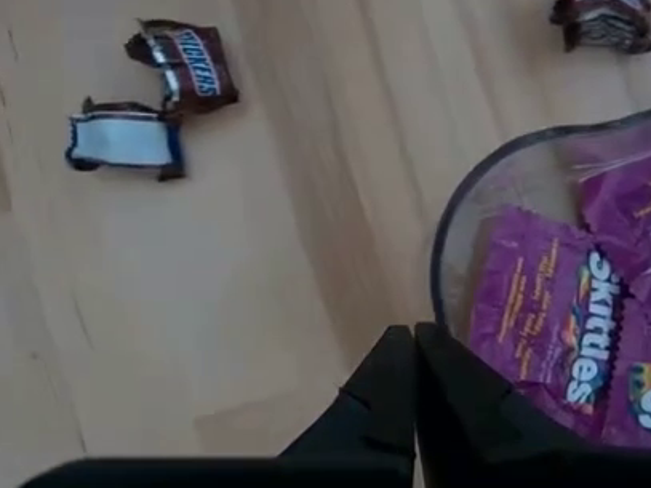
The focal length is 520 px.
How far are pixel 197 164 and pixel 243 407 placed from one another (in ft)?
0.331

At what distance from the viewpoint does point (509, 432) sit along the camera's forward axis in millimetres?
60

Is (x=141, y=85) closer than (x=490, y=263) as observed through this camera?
No

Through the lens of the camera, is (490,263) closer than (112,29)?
Yes

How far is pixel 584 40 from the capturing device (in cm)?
19.4

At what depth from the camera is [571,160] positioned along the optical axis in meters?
0.207

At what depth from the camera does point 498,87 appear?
21.0 centimetres

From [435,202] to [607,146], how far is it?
74 millimetres

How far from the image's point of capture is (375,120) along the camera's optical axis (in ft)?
0.695

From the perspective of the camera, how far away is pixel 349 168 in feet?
0.696

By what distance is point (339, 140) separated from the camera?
0.697 ft

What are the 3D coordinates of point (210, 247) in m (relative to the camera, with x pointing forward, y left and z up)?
(0.214, 0.046, -0.001)

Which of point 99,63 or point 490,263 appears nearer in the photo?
point 490,263

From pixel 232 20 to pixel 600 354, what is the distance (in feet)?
0.639

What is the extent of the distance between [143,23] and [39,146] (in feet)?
0.223

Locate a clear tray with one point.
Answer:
(450, 240)

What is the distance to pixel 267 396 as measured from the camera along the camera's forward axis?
21.2 centimetres

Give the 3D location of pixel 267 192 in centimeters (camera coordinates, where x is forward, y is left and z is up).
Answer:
(21.4, 2.3, 2.1)
